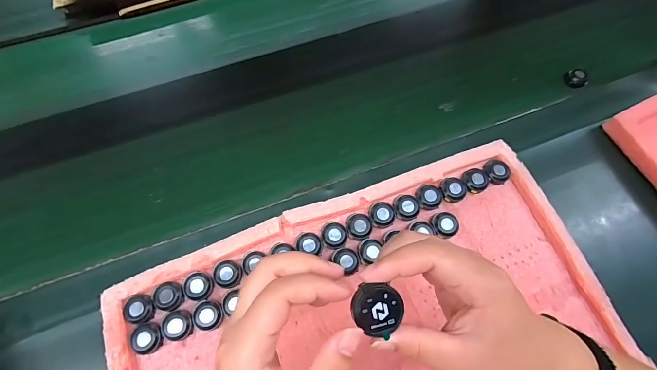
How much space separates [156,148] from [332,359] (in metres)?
0.41

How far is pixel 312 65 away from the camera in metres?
0.55

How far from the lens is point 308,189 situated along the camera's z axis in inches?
17.14

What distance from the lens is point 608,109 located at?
49.1 cm

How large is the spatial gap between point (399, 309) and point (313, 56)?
1.481 feet

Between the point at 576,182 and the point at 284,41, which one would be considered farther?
the point at 284,41

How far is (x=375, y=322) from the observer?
0.634 feet

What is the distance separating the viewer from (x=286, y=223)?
0.39 meters

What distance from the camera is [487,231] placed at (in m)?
0.40

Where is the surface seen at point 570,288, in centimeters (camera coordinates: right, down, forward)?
(26.8, 11.5, 38.1)

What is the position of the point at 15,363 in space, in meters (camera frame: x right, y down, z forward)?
(-0.321, 0.184, 0.352)

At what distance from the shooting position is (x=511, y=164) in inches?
16.70

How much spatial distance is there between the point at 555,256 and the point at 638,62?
1.180 feet

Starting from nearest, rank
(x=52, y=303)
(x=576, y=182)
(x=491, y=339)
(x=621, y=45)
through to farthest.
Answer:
1. (x=491, y=339)
2. (x=52, y=303)
3. (x=576, y=182)
4. (x=621, y=45)

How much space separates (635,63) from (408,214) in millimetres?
448

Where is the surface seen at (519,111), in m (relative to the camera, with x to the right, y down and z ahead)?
(0.282, -0.108, 0.507)

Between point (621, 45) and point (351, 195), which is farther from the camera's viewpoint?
point (621, 45)

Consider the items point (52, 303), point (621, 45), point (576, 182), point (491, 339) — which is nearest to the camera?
point (491, 339)

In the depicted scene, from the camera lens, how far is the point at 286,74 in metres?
0.55

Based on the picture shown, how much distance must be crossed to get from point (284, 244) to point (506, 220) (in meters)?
0.26

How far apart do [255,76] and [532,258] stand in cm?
46.2

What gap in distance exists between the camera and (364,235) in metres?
0.39

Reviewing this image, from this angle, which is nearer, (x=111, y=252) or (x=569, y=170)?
(x=111, y=252)
